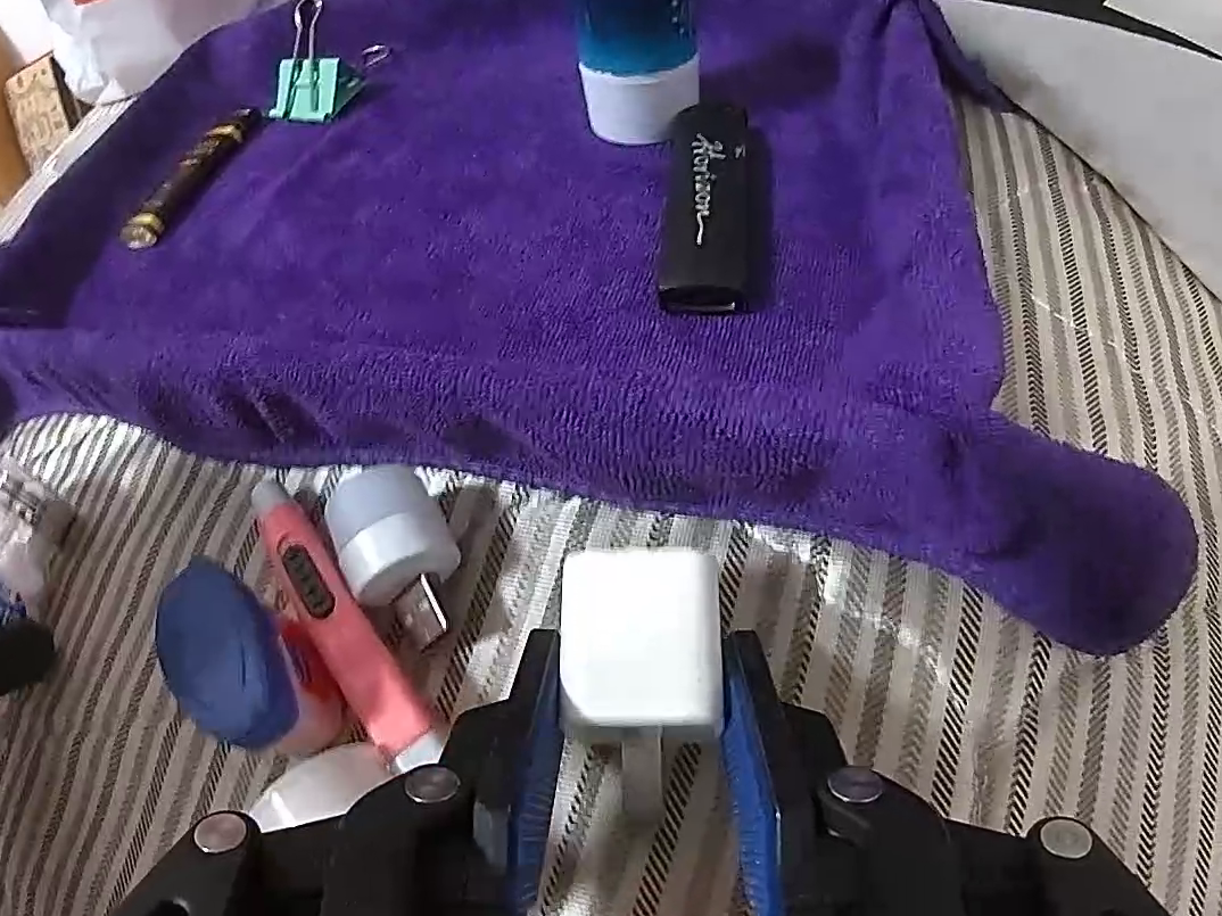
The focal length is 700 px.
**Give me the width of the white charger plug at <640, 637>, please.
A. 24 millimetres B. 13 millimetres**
A.

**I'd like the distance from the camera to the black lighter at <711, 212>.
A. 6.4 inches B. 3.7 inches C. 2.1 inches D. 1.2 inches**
A.

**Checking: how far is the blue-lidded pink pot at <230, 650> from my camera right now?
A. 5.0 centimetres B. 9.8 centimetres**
B.

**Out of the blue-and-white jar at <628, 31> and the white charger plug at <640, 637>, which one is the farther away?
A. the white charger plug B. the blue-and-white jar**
B.

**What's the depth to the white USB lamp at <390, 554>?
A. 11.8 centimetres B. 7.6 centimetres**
A.

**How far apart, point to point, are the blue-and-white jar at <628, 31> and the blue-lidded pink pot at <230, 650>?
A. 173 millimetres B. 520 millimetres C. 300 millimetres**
A.

